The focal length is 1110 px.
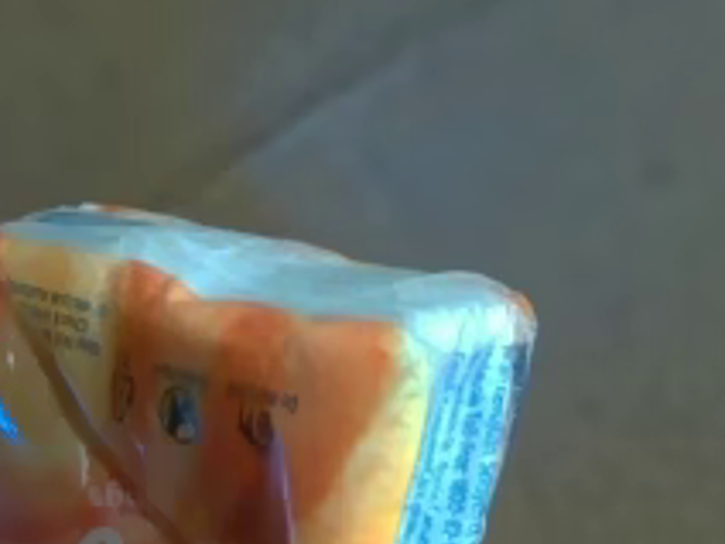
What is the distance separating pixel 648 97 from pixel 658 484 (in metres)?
0.081

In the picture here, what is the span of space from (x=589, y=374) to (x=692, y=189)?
43mm

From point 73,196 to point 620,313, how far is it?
0.120 metres

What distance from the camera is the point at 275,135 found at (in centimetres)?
23.1

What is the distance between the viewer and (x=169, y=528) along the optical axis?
0.091 m

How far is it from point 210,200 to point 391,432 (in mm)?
161

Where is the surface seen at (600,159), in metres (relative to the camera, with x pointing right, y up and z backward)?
(0.046, 0.022, -0.219)

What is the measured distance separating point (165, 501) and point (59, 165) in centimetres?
16.5

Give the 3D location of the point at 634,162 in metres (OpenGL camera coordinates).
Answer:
(0.053, 0.021, -0.218)

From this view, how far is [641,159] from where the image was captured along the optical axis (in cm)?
21.7

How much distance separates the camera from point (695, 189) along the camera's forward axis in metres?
0.217

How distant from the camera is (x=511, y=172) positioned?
223 millimetres

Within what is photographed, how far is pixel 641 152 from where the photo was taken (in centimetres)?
21.7

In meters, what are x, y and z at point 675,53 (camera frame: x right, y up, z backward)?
(0.059, 0.041, -0.210)

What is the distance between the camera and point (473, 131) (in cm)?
22.2

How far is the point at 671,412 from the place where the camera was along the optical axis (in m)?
0.230

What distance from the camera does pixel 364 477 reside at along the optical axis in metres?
0.082

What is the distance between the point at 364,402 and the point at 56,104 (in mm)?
176
